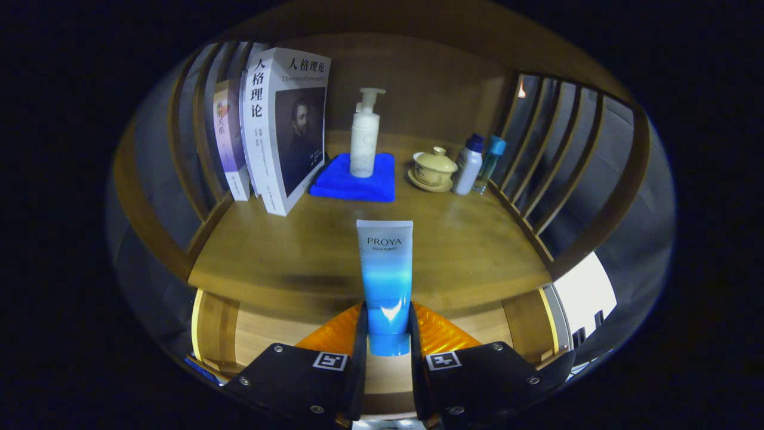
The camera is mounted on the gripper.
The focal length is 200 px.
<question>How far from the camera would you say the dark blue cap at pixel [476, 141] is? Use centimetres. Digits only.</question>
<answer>28.2</answer>
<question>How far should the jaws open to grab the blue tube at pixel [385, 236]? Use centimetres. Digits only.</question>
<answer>3.2</answer>
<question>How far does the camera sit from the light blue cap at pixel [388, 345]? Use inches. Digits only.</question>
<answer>4.5</answer>
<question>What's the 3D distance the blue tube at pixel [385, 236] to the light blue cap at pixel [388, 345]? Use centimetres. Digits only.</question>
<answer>9.1</answer>
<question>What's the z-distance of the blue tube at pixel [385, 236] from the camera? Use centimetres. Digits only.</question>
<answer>12.0</answer>
